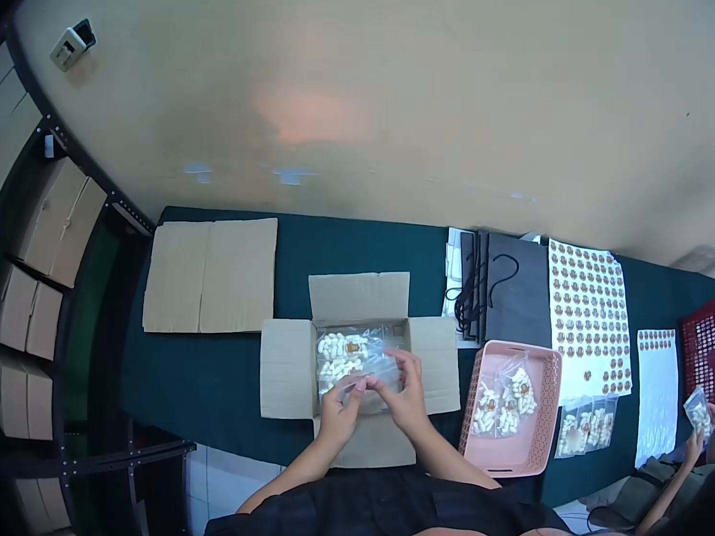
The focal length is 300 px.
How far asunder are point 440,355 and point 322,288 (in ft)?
0.878

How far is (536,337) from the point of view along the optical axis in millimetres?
629

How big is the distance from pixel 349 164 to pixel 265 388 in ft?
1.610

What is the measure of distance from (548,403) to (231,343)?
2.542ft

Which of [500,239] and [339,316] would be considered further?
[500,239]

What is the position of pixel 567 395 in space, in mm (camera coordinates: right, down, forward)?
(534, 337, 563)

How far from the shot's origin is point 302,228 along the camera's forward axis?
772 mm

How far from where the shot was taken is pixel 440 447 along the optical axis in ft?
1.201

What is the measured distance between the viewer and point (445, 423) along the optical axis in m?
0.581

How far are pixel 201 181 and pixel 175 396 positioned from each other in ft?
1.804

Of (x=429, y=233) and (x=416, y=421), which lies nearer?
(x=416, y=421)

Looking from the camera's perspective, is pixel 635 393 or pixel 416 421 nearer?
pixel 416 421

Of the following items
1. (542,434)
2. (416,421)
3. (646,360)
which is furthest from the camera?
(646,360)

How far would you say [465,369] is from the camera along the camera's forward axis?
67.1 centimetres

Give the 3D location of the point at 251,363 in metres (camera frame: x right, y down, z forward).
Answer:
(-0.231, 0.201, 0.579)

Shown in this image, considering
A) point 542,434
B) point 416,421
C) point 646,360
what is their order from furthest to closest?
point 646,360 → point 542,434 → point 416,421

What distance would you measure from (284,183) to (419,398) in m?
0.550

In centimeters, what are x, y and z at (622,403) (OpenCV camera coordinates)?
(77.8, 41.8, 53.4)

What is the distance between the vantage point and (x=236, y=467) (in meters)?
1.144

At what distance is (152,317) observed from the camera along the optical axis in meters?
0.636

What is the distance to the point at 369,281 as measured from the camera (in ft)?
1.822

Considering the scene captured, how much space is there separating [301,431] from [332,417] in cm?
26.6

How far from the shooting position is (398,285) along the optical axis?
55.5cm
